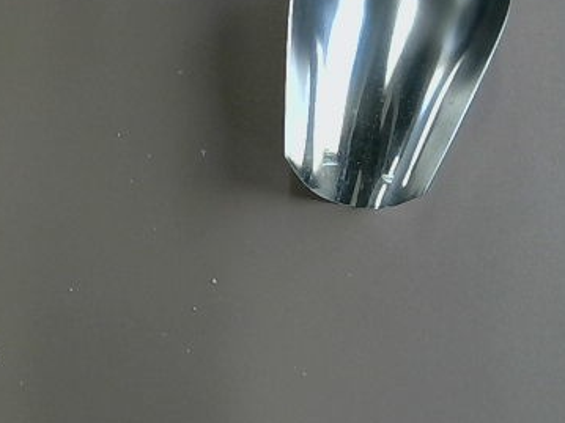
The depth of the point at 329,274 is 0.347 meters.
The depth of the point at 331,153 is 0.341 meters.
Measured point to point, the point at 52,260 and the point at 16,136 are 0.065 meters apart.
The point at 52,260 sits 0.355 meters from the camera.
The distance between the lens and the point at 443,195 is 0.347 meters.
Along the camera's viewing axis, the point at 381,414 is 0.339 meters out.
